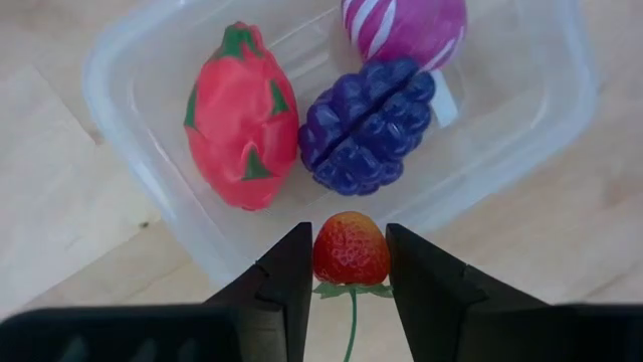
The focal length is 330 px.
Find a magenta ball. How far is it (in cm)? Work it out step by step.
Pixel: (398, 28)
Edge pixels: (349, 35), (464, 35)
Apparent size = 464 - 349 = 115 px
True size ~ 4.6 cm
Distance = focal length * true size / apparent size = 330 * 4.6 / 115 = 13.2 cm
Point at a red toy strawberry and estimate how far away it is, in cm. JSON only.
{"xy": [352, 256], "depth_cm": 9.9}
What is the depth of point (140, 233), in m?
0.170
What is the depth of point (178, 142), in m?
0.164
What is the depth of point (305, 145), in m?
0.135
